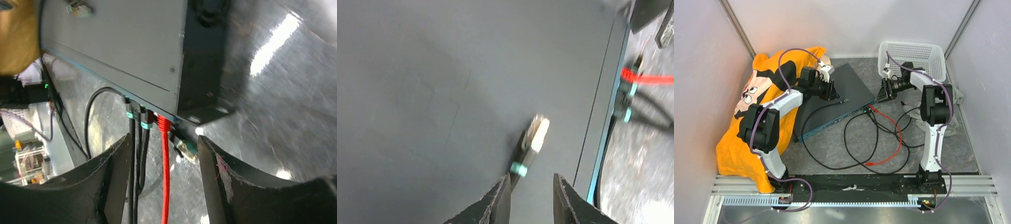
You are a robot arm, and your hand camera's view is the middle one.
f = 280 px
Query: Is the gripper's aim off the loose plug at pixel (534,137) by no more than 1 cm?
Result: nope
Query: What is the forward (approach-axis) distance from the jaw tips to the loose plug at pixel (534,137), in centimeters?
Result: around 5.6 cm
